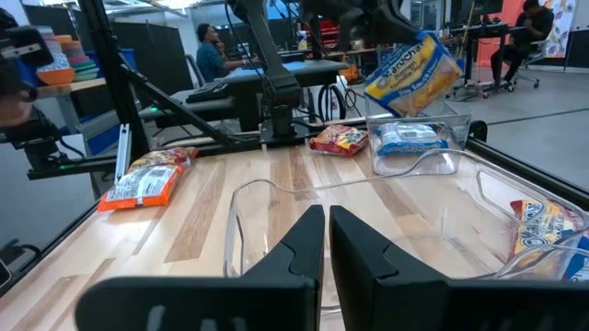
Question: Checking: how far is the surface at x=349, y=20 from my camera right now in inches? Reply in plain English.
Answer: The surface at x=349, y=20 has a depth from the camera of 17.6 in.

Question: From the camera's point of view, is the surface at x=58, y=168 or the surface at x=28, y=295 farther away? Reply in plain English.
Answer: Measured from the camera, the farther of the surface at x=28, y=295 and the surface at x=58, y=168 is the surface at x=58, y=168.

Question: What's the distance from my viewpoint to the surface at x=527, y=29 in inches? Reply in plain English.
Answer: From the look of it, the surface at x=527, y=29 is 163.9 in from the camera.

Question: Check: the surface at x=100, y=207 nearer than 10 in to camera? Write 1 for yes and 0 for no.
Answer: 0

